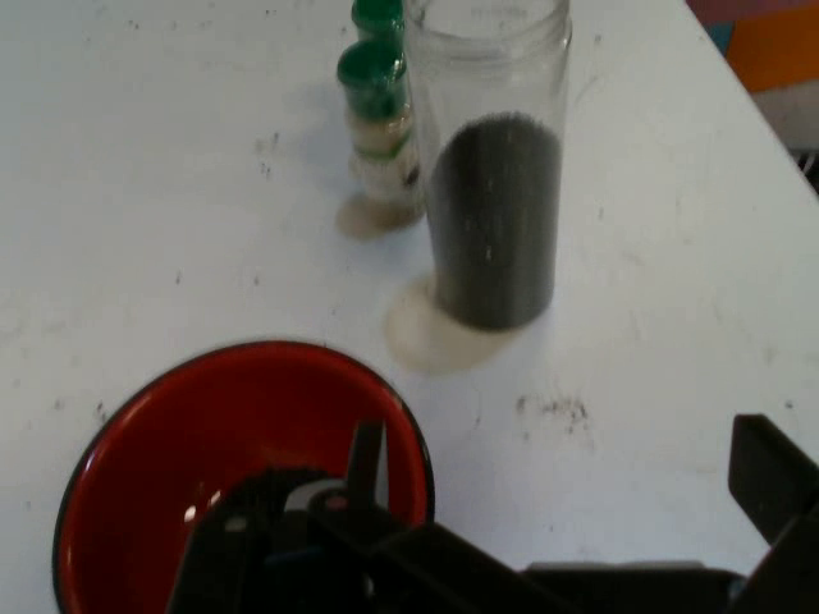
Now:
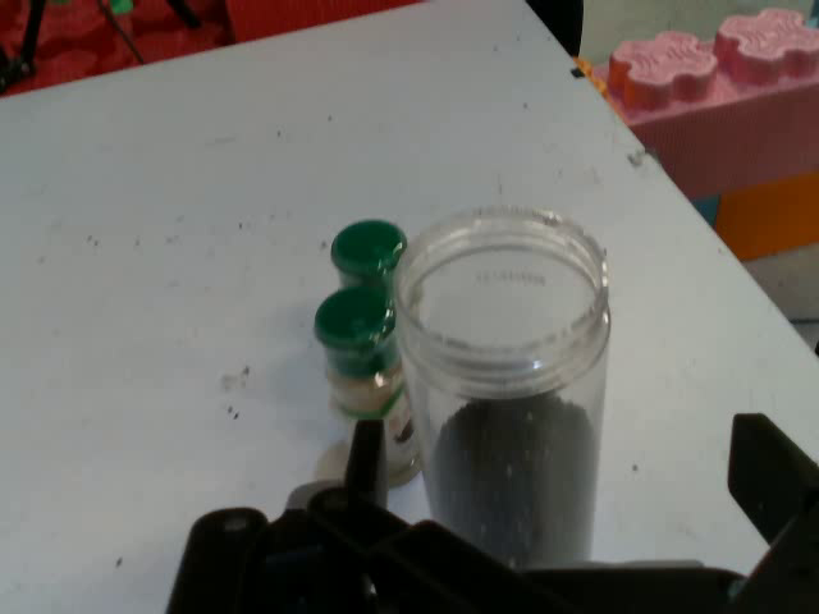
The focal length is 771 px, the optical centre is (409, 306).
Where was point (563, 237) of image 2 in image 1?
out of view
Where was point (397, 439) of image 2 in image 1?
[404, 182]
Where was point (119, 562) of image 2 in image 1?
[178, 276]
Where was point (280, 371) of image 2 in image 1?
[305, 137]
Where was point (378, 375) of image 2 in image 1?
[389, 119]
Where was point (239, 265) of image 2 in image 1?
[267, 48]
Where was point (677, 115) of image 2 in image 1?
out of view
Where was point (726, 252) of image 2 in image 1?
[706, 39]
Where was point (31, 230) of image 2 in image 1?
[76, 15]
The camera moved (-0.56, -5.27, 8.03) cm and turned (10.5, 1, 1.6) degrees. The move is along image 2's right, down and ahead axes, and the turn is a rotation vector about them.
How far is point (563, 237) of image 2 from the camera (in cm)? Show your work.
Same point in image 1: out of view, so can't triangulate
Depth by eye ≈ 22.8 cm
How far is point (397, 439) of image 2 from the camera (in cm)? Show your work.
Same point in image 1: (404, 182)
Lens distortion: small
With the camera's turn undone = (404, 182) rotated by (-10.5, -1, -1.6) degrees = (389, 325)
Parallax in y = 325 - 439 = -114 px
Pixels from centre = 325 - 306 = 19 px
Depth = (focal length * move down - pixels from centre * move ahead) / parallax = (771 * (-5.27) - 19 * 8.03) / (-114) = (-4063.17 - 152.57) / (-114) = -4215.74 / (-114) = 37.0 cm
